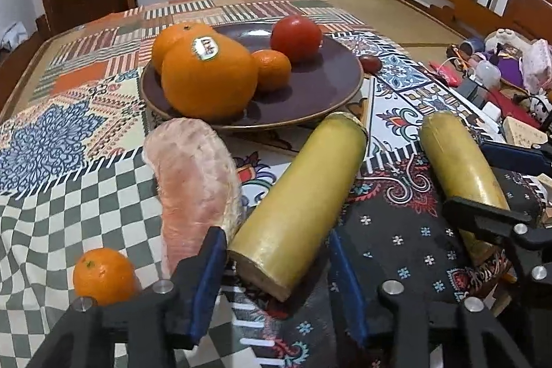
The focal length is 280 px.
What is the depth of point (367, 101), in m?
0.244
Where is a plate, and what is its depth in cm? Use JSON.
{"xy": [323, 83], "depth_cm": 23.6}
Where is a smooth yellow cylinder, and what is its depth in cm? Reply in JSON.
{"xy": [275, 248], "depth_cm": 11.1}
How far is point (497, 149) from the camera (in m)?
0.157
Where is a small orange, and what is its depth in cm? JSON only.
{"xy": [105, 277], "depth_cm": 10.1}
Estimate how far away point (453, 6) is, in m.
1.052
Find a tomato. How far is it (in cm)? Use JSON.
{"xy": [295, 35], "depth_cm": 23.6}
